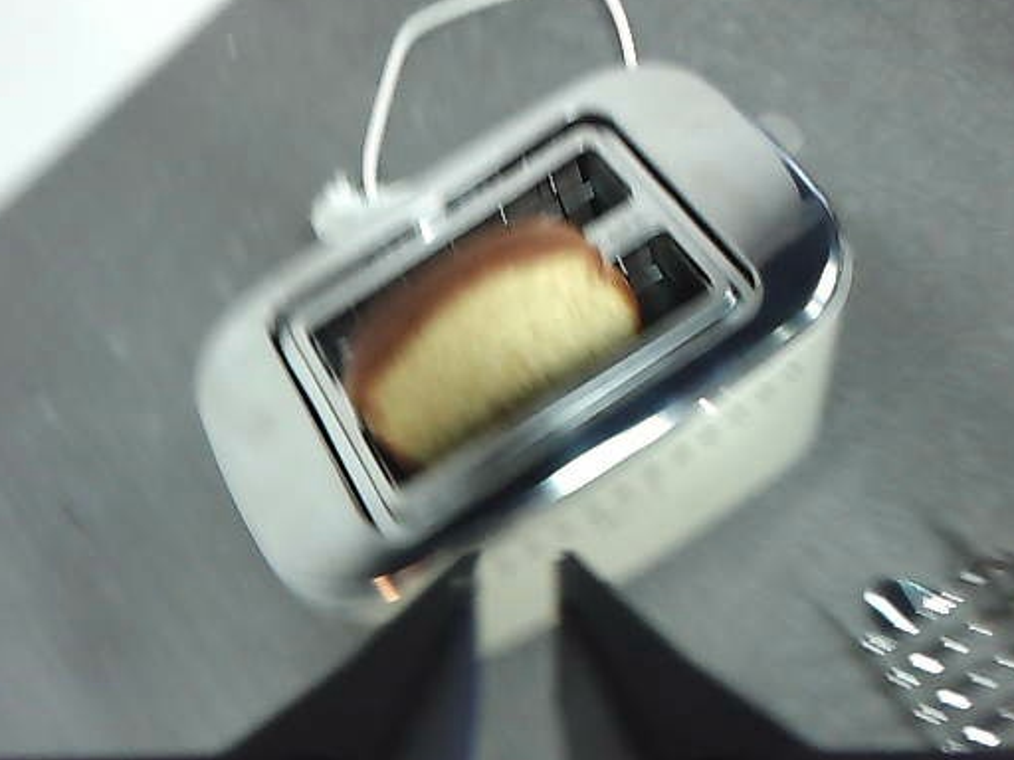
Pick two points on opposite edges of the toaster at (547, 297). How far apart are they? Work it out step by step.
Actual size: about 24.9 cm
Endpoints: (280, 579), (730, 105)
Size in the image = sqrt((730 - 280)^2 + (579 - 105)^2) = 654 px
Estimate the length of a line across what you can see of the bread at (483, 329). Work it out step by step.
Actual size: about 10.4 cm
Endpoints: (355, 407), (601, 259)
Size in the image = sqrt((601 - 355)^2 + (407 - 259)^2) = 287 px
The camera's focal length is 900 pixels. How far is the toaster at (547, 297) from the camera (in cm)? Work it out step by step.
Depth = focal length * actual size / size in the image = 900 * 24.9 / 654 = 34.3 cm
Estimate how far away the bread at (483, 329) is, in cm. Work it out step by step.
Depth = focal length * actual size / size in the image = 900 * 10.4 / 287 = 32.6 cm
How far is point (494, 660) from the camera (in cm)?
48.1
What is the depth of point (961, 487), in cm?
45.5
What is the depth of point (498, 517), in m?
0.32
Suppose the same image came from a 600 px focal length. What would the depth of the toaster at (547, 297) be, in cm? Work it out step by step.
Depth = focal length * actual size / size in the image = 600 * 24.9 / 654 = 22.8 cm
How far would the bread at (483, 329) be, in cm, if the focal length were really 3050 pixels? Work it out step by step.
Depth = focal length * actual size / size in the image = 3050 * 10.4 / 287 = 110.5 cm
